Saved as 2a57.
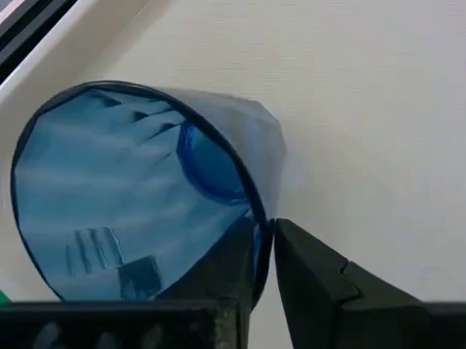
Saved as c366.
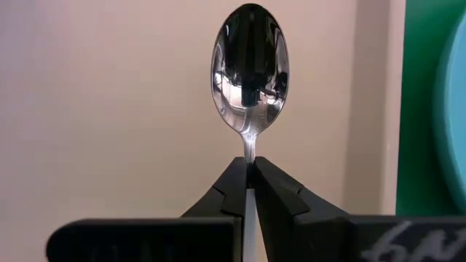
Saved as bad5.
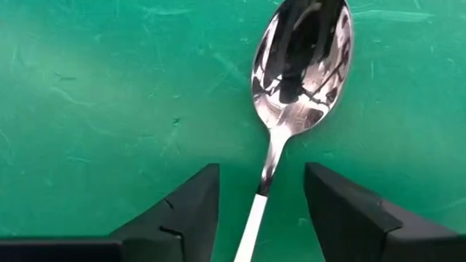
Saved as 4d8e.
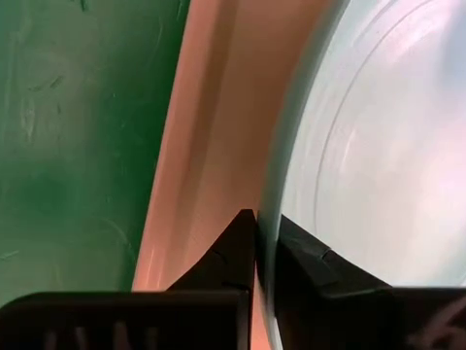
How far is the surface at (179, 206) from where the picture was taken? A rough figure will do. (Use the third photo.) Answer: Somewhere near 3 in.
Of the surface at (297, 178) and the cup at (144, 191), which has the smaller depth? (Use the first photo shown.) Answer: The cup at (144, 191) is the nearer one.
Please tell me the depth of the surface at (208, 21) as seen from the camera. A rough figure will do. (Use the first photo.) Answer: I'd say 9 in.
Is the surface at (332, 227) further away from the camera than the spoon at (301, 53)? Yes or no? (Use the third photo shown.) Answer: No
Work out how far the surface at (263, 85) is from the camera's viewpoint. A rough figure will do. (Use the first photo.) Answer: About 9 in.
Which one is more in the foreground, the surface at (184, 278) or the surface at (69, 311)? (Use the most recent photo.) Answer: The surface at (69, 311) is nearer.
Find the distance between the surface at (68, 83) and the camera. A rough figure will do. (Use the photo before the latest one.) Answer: I'd estimate 6 in.
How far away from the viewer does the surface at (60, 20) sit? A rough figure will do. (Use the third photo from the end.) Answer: Around 9 in.
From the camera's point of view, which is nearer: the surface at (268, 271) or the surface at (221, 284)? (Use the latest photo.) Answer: It looks like the surface at (221, 284) is nearer.
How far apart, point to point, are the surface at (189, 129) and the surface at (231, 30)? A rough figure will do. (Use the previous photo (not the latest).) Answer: Roughly 2 in in a straight line.
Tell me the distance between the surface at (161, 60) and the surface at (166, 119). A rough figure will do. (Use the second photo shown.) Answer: Best guess: 2 in.
